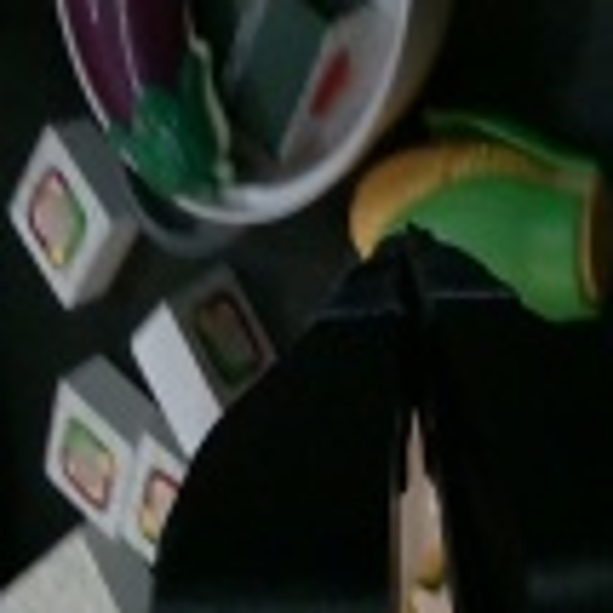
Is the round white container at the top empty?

No, there are things inside it.

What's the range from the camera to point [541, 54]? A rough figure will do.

237 mm.

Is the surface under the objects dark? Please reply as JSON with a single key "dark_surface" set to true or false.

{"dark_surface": true}

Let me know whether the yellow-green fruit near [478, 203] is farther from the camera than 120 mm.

Yes.

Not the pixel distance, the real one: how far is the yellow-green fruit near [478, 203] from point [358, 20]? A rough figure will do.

51 mm.

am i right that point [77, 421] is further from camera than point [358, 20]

Yes.

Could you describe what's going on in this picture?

A black gripper reaches over a dark surface scattered with small white and grey blocks that have colourful pictures on them. A white bowl holding a purple eggplant and other items sits at the top, and a yellow and green corn toy lies to the right.

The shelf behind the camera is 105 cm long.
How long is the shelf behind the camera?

105 cm

